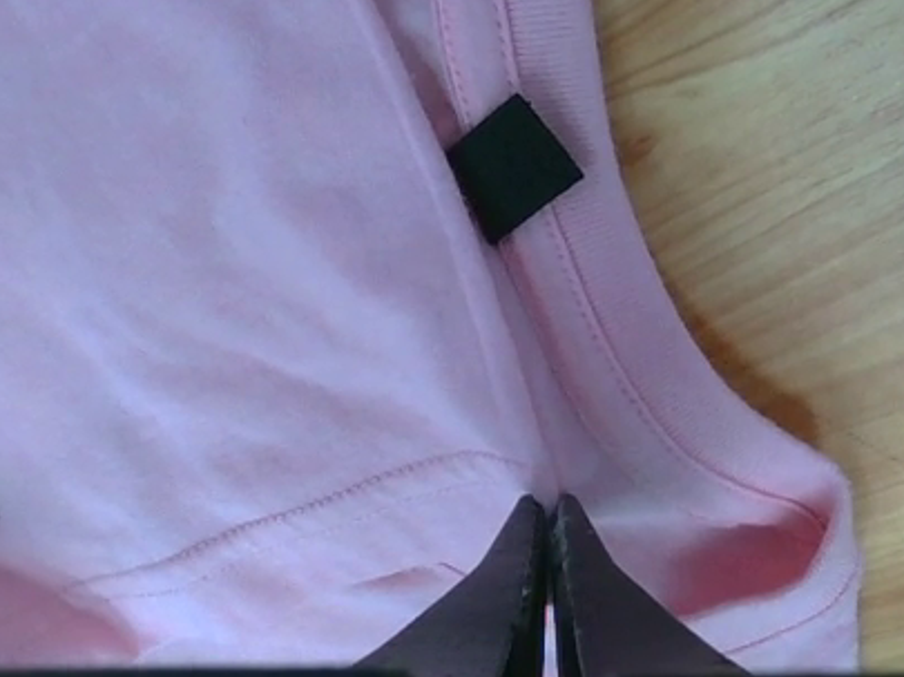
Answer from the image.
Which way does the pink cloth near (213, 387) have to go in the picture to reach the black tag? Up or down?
up

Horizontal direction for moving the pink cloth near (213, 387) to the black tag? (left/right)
right

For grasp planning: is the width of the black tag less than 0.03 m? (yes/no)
Yes.

